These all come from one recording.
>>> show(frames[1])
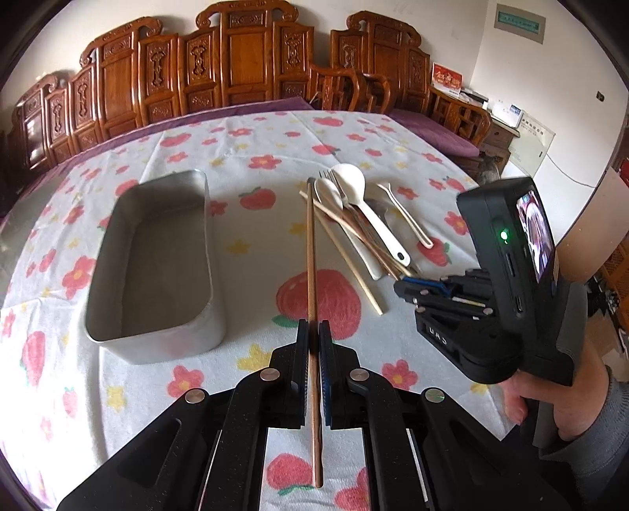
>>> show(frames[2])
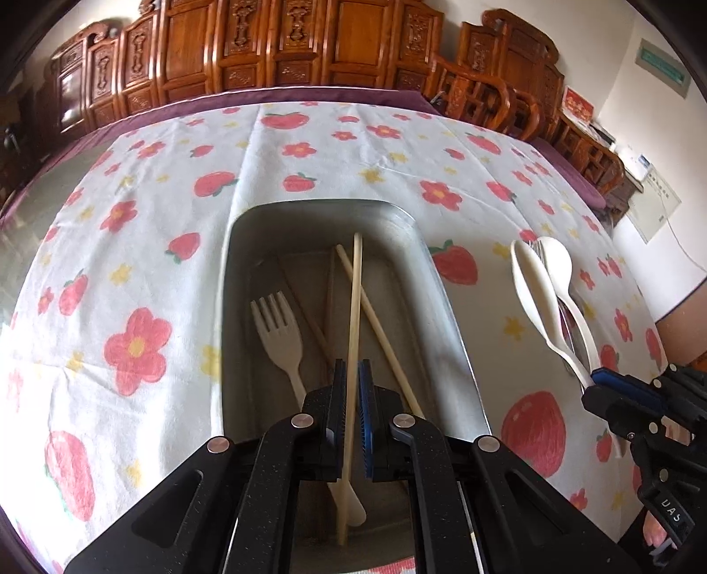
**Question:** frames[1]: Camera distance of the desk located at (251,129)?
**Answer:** 48 centimeters

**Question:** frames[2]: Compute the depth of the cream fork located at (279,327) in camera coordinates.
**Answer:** 17 centimeters

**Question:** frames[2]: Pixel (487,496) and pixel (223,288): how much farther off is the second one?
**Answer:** 8 centimeters

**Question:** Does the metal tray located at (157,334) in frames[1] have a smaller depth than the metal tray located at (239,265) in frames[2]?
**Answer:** yes

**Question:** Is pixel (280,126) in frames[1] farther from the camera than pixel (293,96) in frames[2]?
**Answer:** no

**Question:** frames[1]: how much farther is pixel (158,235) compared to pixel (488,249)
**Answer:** 16 centimeters

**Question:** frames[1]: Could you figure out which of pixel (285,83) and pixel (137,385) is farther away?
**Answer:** pixel (285,83)

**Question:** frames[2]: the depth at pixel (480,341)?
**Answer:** 20 centimeters

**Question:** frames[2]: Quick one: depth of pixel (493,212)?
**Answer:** 30 centimeters

